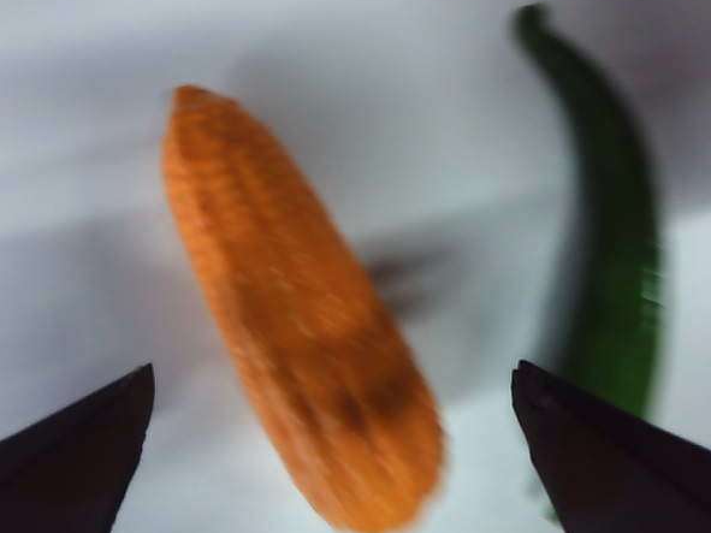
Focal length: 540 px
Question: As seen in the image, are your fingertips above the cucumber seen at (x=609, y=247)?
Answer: Nope.

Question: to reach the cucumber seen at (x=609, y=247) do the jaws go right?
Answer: Yep.

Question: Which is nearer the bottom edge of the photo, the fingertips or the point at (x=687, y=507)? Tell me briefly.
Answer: The point at (x=687, y=507) is nearer the bottom of the photo than the fingertips.

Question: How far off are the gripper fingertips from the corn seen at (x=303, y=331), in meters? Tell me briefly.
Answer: The corn seen at (x=303, y=331) is located 0.015 m from the end effector's fingertips.

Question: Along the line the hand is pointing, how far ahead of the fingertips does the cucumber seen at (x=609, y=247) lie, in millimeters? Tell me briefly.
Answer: The approach depth from the fingertips to the cucumber seen at (x=609, y=247) is about 66 mm.

